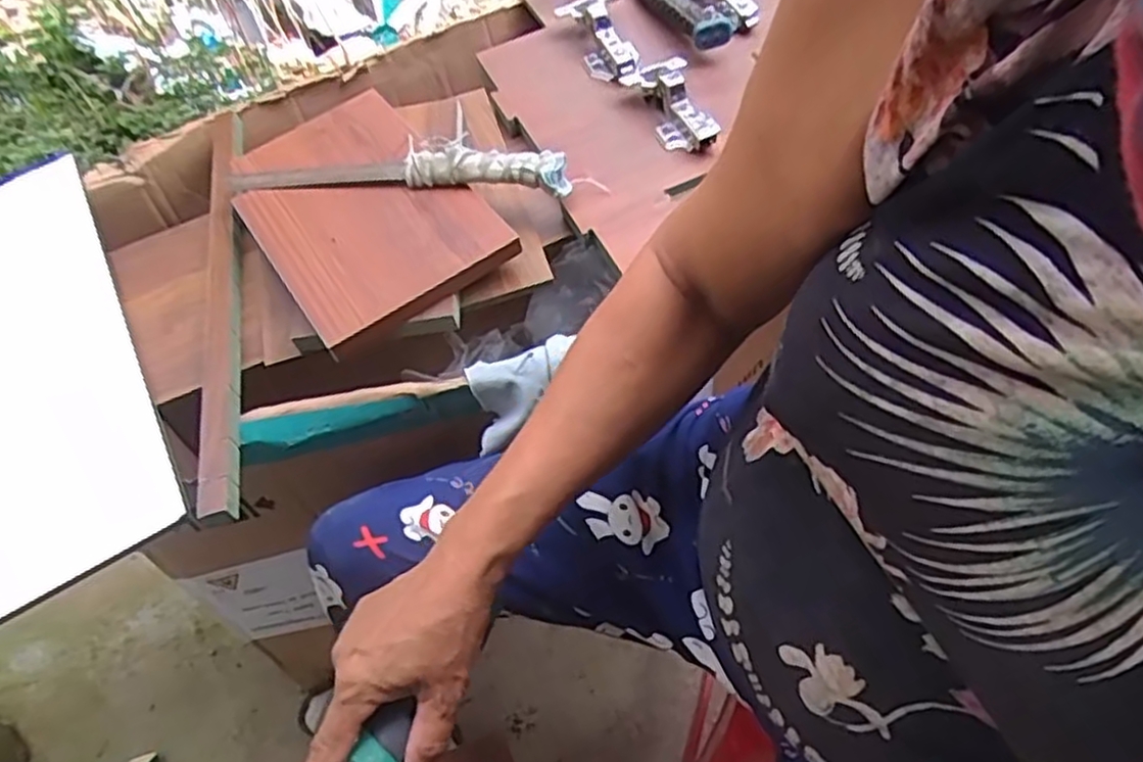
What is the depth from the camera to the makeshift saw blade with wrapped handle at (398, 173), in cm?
64.2
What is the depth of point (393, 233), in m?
0.630
